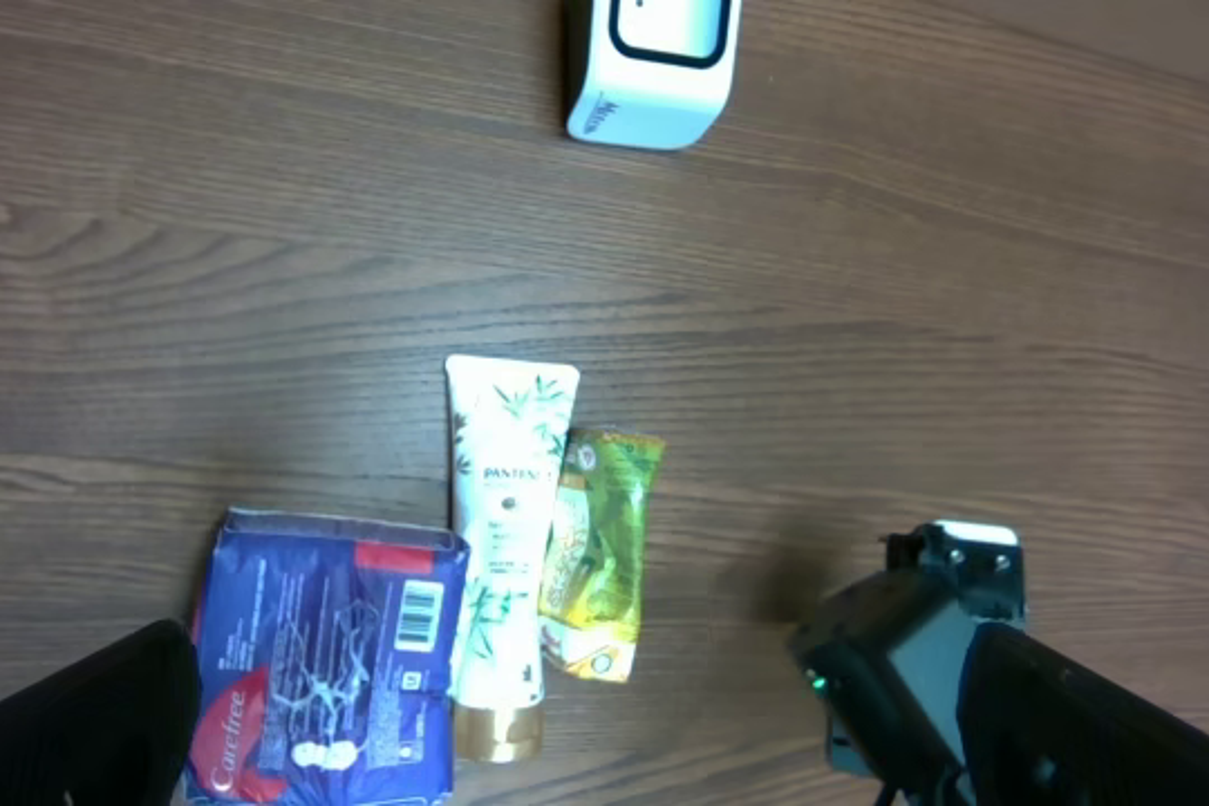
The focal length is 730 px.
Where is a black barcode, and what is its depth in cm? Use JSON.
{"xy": [422, 596], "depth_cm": 35.1}
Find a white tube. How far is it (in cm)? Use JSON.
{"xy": [511, 395], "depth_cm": 41.2}
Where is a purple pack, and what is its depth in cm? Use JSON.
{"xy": [327, 612], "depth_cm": 33.5}
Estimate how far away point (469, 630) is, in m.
0.371
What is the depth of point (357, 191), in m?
0.411
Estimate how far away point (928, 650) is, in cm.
24.6
